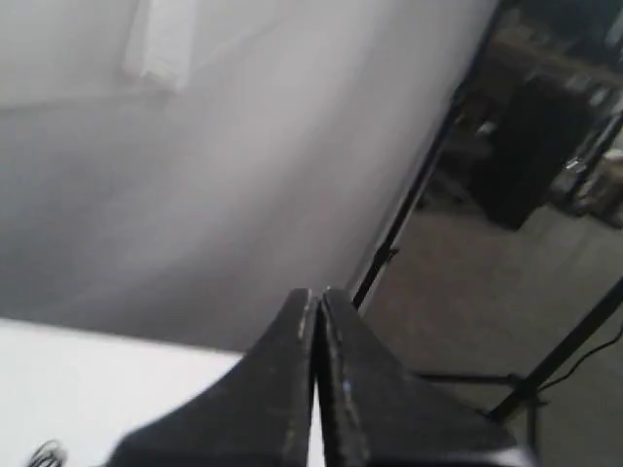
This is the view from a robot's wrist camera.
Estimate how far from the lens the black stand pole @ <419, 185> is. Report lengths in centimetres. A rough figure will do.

About 112cm.

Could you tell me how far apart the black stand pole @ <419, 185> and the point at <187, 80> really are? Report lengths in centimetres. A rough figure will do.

About 57cm.

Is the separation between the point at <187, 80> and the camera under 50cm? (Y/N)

N.

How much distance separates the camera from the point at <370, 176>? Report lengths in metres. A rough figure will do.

About 1.09m.

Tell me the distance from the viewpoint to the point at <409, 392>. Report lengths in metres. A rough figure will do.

About 0.07m.

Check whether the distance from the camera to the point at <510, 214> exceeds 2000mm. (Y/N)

Y.

